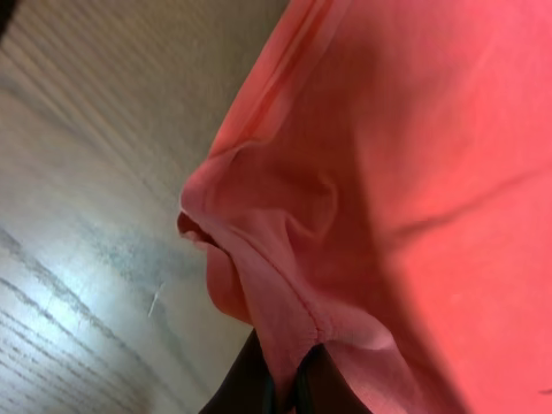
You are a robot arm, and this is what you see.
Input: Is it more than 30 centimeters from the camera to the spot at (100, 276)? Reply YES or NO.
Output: NO
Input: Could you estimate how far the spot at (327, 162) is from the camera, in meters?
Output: about 0.236 meters
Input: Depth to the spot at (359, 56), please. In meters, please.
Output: about 0.239 meters
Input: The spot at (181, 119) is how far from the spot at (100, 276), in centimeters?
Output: about 10.4 centimeters
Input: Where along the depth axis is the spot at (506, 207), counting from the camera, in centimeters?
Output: about 27.2 centimeters
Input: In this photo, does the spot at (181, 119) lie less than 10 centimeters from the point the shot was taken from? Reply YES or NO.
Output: NO
